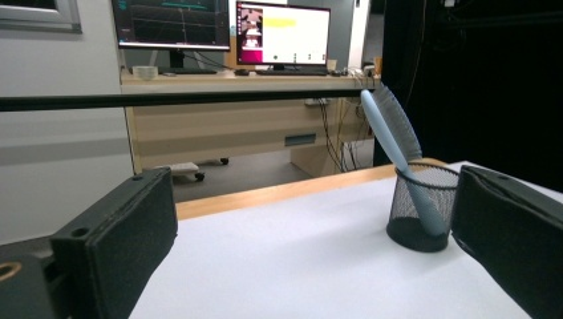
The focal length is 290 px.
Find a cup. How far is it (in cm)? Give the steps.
Pixel: (409, 234)
Edge pixels: (415, 249), (429, 165)
Size in pixels = √((429 − 415)² + (249 − 165)²) = 85 px
Real size ≈ 12.3 cm
Distance from the camera = focal length × real size / size in pixels = 290 × 12.3 / 85 = 42.0 cm
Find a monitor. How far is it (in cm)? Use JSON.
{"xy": [282, 31], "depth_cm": 179.6}
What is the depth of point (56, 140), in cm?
116.8
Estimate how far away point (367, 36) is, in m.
4.571
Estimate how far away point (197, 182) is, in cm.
198.8
